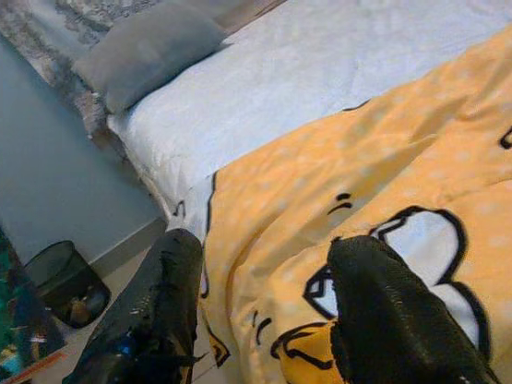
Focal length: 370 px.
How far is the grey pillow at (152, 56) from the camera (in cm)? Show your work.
Real size: about 21.7 cm
Edges: (127, 18), (168, 80)
Size in the image = sqrt((168 - 127)^2 + (80 - 18)^2) = 74 px
Distance = focal length * real size / size in the image = 370 * 21.7 / 74 = 108.5 cm
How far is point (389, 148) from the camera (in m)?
0.352
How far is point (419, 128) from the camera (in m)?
0.349
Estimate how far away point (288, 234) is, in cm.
34.0
